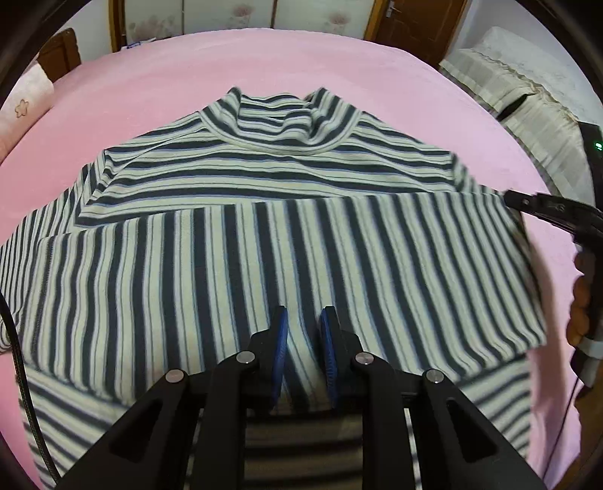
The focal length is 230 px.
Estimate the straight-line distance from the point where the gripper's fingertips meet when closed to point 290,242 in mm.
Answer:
42

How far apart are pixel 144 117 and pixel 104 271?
221 millimetres

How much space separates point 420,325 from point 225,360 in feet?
0.36

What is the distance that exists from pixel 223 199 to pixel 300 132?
0.09 metres

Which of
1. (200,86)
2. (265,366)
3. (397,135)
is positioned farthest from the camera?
(200,86)

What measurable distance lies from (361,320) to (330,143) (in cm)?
14.3

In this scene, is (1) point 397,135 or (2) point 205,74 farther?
(2) point 205,74

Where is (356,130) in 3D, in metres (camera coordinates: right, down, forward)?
(0.052, -0.115, 0.187)

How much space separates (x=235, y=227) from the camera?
0.13 m

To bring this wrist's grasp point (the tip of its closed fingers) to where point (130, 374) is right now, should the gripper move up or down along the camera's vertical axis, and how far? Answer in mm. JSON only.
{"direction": "down", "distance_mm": 24}

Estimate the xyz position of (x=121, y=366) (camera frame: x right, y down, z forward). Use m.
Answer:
(-0.090, 0.056, 0.081)

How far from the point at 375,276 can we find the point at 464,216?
11.4cm

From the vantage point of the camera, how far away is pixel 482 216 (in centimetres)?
16.8

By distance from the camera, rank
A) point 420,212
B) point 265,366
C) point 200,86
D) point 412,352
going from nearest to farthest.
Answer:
point 265,366
point 412,352
point 420,212
point 200,86

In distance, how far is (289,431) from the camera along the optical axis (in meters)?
0.09

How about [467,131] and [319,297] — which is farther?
[467,131]

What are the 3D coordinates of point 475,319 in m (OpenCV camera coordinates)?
(0.126, 0.046, 0.127)

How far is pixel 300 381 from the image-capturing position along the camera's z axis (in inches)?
3.87

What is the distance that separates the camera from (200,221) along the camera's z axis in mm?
129

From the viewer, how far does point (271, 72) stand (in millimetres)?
292

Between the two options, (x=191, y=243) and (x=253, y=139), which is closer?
(x=191, y=243)

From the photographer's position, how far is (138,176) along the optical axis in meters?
0.14

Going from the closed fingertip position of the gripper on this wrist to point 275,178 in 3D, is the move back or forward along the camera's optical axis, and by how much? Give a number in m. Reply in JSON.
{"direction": "forward", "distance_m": 0.027}

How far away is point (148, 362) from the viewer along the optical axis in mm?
87

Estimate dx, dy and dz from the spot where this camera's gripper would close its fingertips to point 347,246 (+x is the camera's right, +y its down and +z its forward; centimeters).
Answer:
(2.9, -4.0, 0.6)

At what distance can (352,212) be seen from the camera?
146 mm

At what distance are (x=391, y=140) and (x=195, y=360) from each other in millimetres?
234
